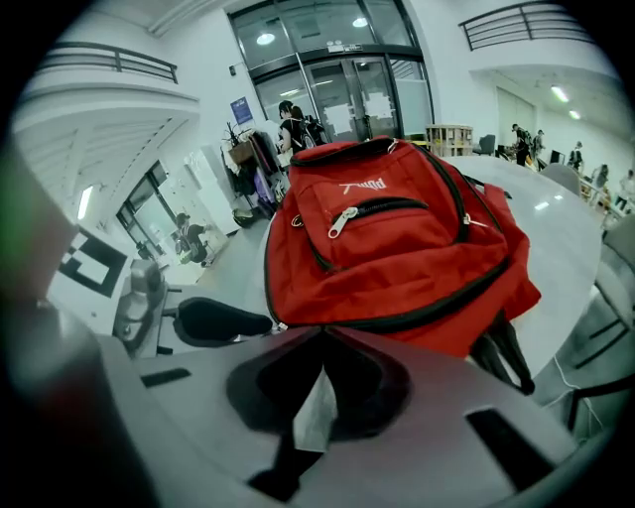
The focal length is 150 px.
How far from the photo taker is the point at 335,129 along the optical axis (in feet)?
7.764

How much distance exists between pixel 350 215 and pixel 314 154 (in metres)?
0.160

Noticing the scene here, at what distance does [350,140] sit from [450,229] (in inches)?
127.43

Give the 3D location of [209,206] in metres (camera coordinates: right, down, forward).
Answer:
(-2.067, -0.848, 2.287)

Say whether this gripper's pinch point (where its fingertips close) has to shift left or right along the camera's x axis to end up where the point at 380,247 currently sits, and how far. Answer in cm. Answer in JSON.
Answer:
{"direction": "right", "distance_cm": 6.8}

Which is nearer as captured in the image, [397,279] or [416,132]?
[397,279]

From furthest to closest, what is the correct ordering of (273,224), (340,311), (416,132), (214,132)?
1. (416,132)
2. (214,132)
3. (273,224)
4. (340,311)

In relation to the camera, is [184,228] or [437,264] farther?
[184,228]

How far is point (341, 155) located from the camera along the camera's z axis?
0.232 meters

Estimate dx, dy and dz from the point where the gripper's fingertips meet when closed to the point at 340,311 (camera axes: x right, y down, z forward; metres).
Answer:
(0.023, 0.000, 0.025)

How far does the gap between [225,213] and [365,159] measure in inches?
114.23

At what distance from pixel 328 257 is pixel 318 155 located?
0.632 feet

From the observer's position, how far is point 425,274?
0.131 m

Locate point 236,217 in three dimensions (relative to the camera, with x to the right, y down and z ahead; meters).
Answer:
(-1.554, -0.639, 2.432)

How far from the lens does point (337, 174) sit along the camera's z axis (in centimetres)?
24.6

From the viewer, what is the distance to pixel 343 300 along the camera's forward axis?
0.448 ft

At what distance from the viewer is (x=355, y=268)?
0.462 ft

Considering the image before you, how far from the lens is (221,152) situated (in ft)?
6.262

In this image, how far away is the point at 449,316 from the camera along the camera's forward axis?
0.103 metres

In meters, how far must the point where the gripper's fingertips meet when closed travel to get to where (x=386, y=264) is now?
0.087

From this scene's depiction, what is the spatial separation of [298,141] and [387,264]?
1779 mm

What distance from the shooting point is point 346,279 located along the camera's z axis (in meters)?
0.138

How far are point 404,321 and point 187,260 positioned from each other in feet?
9.565

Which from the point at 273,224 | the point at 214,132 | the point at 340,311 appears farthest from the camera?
the point at 214,132

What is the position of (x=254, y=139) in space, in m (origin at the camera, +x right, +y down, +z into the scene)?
(-1.057, -1.750, 1.856)

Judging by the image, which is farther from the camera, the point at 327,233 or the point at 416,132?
the point at 416,132

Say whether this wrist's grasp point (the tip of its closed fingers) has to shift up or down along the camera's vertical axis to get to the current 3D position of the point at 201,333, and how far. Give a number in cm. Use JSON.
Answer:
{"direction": "down", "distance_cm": 2.2}
